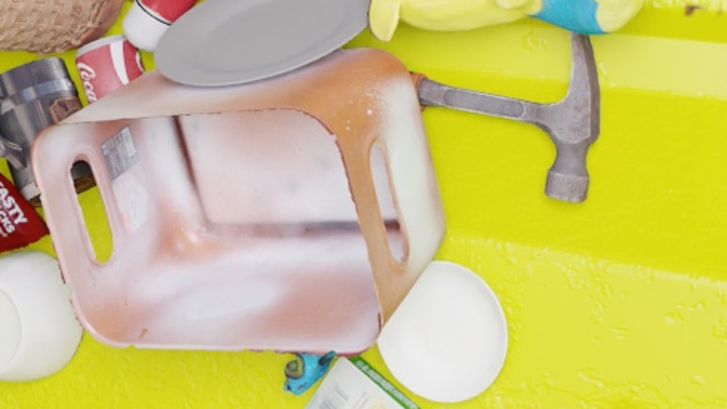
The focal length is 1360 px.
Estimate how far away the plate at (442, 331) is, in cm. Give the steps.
Opposite edges: (489, 285), (410, 392)
True span ≈ 10.0 cm
Span in pixels = √((489 - 410)² + (392 - 285)²) = 133 px
Distance = focal length × true span / span in pixels = 1360 × 10.0 / 133 = 102.3 cm
